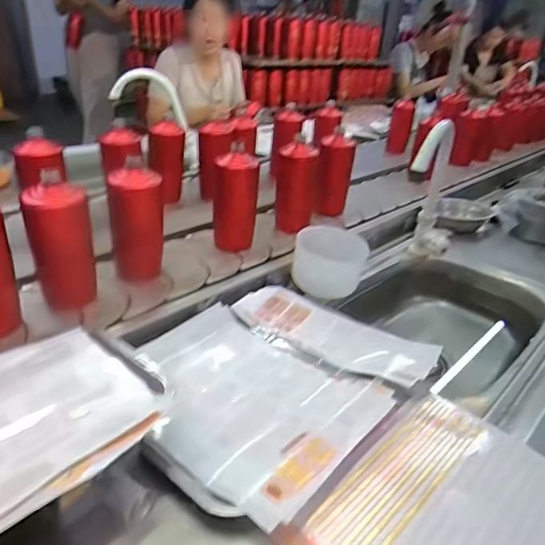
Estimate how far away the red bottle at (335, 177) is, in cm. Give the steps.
Endpoints: (340, 125), (328, 216)
Real span: about 21.3 cm
Span in the image = sqrt((340 - 328)^2 + (216 - 125)^2) = 92 px
Focal length: about 450 px
Distance from the camera = focal length * real span / span in the image = 450 * 21.3 / 92 = 104.2 cm
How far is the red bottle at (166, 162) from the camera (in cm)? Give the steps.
Endpoints: (167, 121), (165, 204)
Real span: about 19.0 cm
Span in the image = sqrt((167 - 165)^2 + (204 - 121)^2) = 83 px
Distance from the camera = focal length * real span / span in the image = 450 * 19.0 / 83 = 103.0 cm
